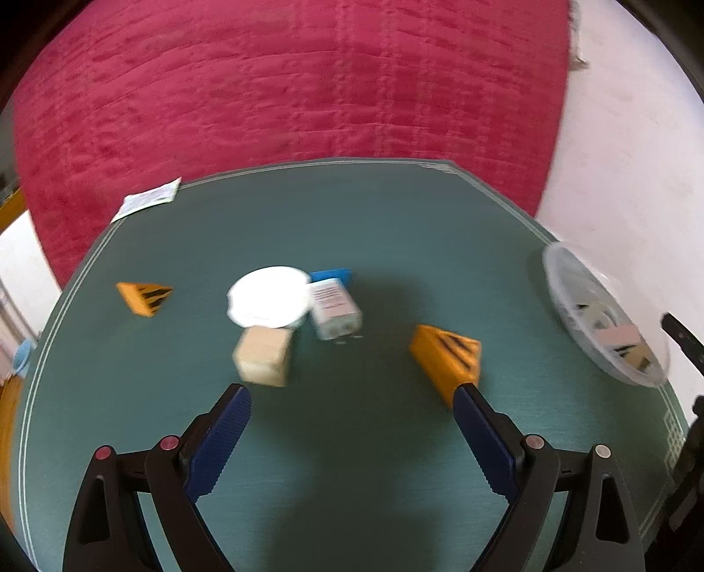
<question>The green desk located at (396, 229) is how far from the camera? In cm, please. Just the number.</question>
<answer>31.5</answer>
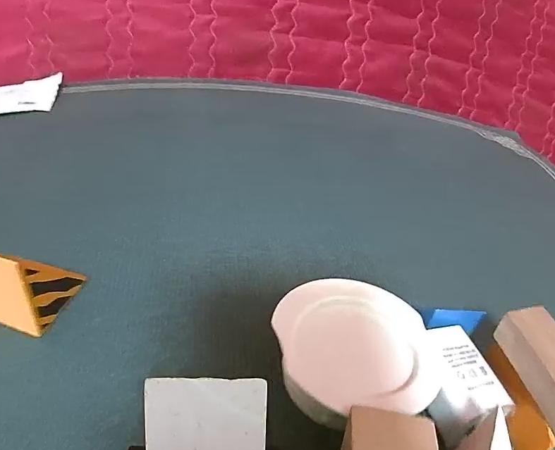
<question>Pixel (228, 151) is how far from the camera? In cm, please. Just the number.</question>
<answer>32.5</answer>
